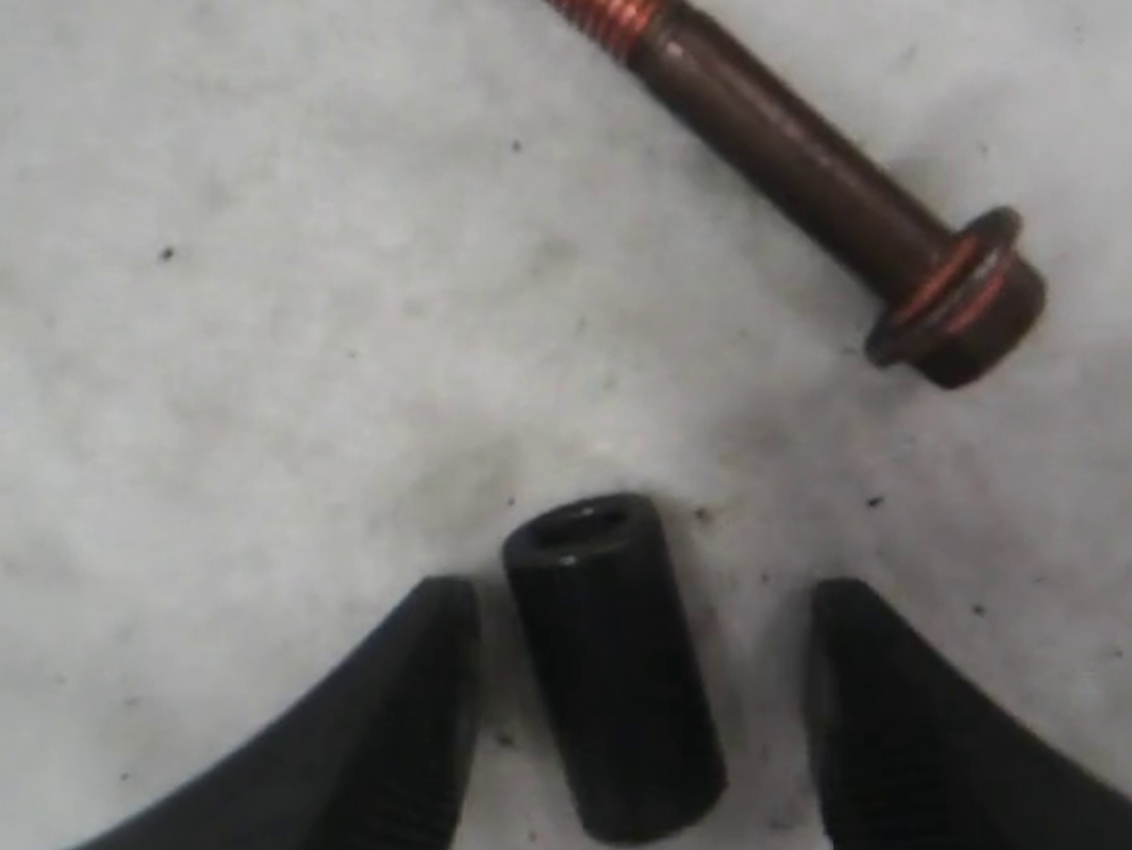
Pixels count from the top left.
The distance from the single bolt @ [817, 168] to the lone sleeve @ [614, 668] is 57 millimetres.
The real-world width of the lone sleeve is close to 18 millimetres.
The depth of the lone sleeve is 110 millimetres.
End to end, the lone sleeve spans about 38 millimetres.
